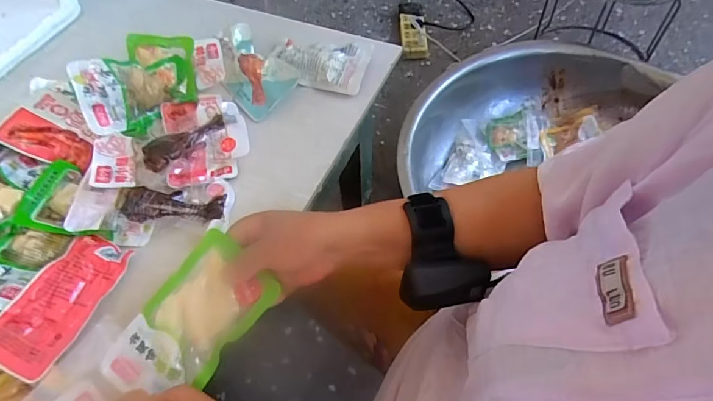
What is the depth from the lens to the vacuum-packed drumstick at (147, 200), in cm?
44.5
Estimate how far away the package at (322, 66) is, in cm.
56.0
